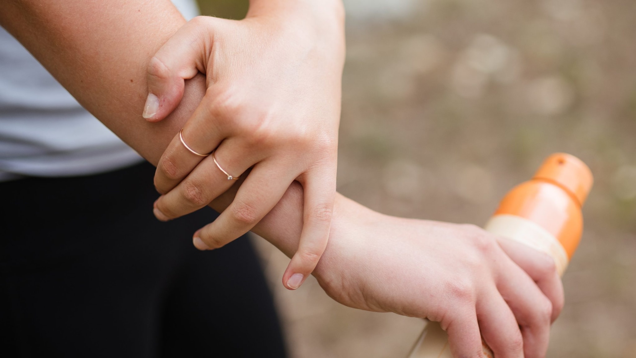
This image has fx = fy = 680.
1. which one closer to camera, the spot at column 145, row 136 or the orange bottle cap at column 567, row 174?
the spot at column 145, row 136
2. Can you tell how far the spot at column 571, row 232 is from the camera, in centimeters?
43.7 centimeters
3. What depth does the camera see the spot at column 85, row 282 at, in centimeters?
47.9 centimeters
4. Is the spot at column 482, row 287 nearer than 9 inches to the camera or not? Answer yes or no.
no
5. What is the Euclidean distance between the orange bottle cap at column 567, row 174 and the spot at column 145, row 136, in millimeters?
268 millimeters
